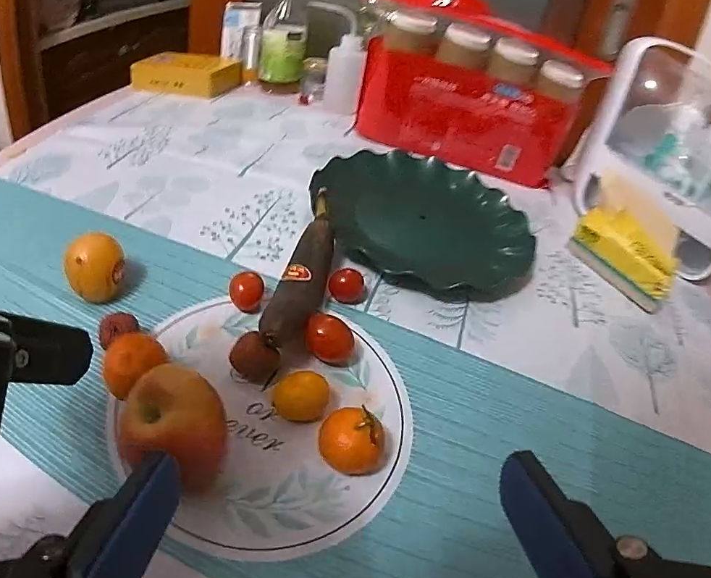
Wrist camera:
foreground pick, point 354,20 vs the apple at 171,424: the apple at 171,424
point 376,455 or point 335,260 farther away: point 335,260
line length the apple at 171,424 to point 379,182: 37.4 centimetres
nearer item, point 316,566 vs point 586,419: point 316,566
